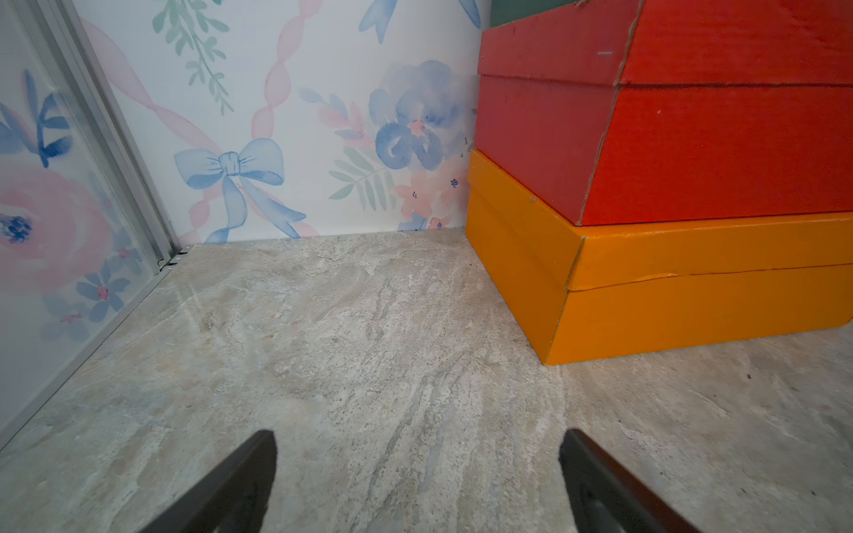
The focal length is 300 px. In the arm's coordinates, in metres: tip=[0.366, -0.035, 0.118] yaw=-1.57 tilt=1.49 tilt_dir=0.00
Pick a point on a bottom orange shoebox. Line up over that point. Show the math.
Bottom orange shoebox: at (608, 291)
Going straight down, the gripper lands: below the image
Error right in the image: about 0.137 m
Error up in the image: about 0.125 m
Image right, in the arm's axes = (cos(yaw), sin(yaw)) = (cos(-1.57), sin(-1.57)) = (0.001, -1.000)
Image up, in the arm's axes = (-sin(yaw), cos(yaw)) = (1.000, 0.001)
Move = error right * image right + error up * image up = 0.137 * (0.001, -1.000) + 0.125 * (1.000, 0.001) = (0.125, -0.137) m
New position = tip + move = (0.366, -0.035) + (0.125, -0.137) = (0.491, -0.172) m
Distance to move = sqrt(0.125^2 + (-0.137)^2) = 0.185 m
Lined up before moving (within 0.02 m)? 0.185 >= 0.02, so no
